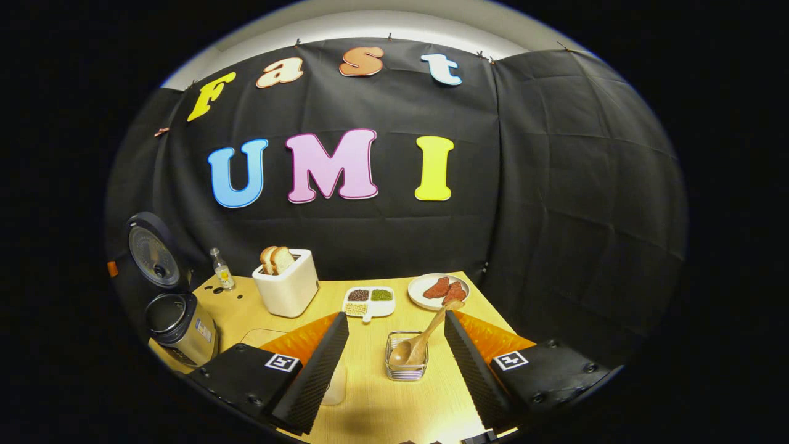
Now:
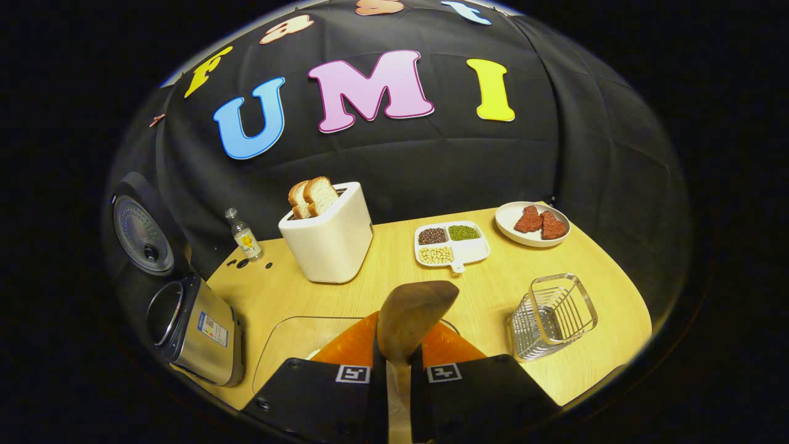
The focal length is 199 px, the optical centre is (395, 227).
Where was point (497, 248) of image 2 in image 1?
[401, 308]
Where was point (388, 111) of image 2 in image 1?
[341, 191]
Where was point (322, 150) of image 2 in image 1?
[289, 215]
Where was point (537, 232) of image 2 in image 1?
[441, 298]
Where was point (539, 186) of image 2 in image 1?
[469, 254]
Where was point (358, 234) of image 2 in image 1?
[305, 288]
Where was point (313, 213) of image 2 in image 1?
[275, 272]
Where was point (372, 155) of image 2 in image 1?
[325, 225]
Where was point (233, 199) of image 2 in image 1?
[216, 238]
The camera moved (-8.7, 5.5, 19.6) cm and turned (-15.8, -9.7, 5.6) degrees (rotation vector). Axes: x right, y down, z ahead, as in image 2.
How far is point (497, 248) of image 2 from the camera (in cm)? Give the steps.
In image 1: (401, 308)
Lens distortion: too large to triangulate
Depth by eye ≈ 39.4 cm
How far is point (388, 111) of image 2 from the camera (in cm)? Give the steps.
In image 1: (341, 191)
Lens distortion: too large to triangulate
Depth by eye ≈ 50.6 cm
